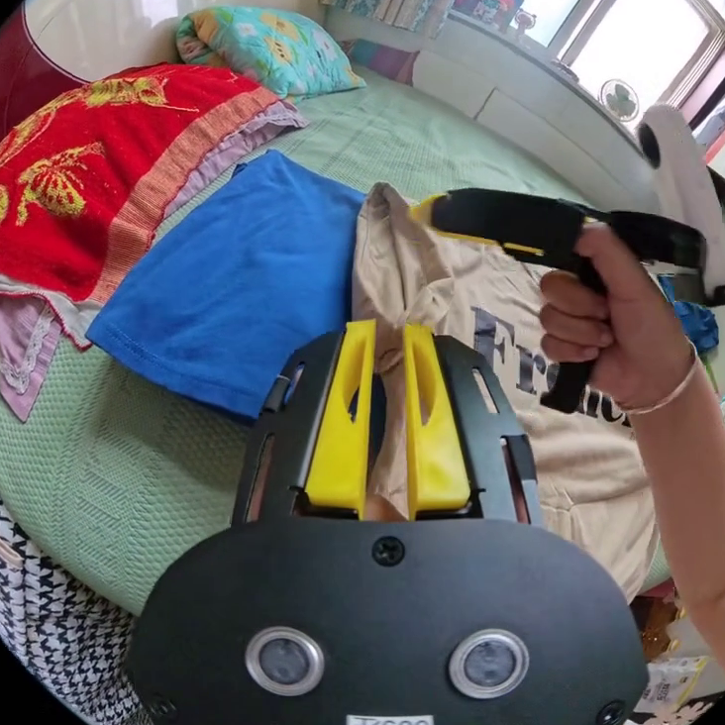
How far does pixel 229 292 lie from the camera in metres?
0.308

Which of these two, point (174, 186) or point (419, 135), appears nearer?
point (174, 186)

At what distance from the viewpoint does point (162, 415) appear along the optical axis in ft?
0.996

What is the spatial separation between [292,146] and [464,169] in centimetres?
63.0

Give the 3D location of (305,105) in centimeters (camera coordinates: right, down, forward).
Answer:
(-24.3, -93.5, 75.3)

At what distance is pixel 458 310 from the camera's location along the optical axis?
45.2 cm

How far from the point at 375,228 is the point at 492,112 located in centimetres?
200.6

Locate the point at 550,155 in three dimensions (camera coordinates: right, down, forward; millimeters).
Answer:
(1390, -1572, 1428)

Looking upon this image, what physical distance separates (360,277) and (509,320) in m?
0.335

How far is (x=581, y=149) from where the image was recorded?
1285mm

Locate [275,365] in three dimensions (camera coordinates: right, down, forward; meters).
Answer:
(-0.091, 0.004, 0.288)

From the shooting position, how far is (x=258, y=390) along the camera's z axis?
0.266 m

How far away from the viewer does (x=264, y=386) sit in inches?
10.73

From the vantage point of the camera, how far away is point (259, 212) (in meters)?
0.371

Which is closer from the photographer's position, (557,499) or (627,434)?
(557,499)

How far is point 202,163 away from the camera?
1.459 feet

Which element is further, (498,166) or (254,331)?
(498,166)

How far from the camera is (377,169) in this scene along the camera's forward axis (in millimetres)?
653

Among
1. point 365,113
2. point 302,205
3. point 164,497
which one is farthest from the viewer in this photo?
point 365,113

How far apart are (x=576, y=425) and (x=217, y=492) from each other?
0.641 m

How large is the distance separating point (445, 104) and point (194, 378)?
2207 millimetres

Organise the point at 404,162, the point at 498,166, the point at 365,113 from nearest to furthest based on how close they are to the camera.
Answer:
the point at 404,162, the point at 365,113, the point at 498,166

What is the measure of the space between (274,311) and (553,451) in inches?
20.28
